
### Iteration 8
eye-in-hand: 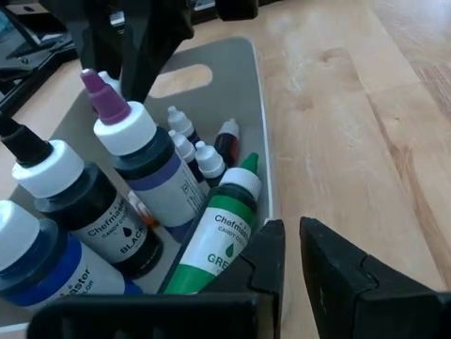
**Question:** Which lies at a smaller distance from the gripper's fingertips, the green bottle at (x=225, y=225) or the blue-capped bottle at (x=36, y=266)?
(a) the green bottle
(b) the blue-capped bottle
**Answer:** a


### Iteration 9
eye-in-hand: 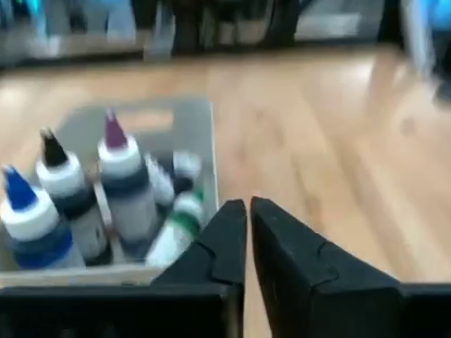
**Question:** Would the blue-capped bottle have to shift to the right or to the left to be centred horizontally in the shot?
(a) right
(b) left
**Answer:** a

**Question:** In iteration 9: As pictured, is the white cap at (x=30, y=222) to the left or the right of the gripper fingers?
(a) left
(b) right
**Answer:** a

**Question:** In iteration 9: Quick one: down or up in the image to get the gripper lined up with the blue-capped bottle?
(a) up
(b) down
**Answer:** b

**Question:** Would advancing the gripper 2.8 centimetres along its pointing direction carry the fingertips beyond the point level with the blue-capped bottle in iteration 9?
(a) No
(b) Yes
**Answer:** a

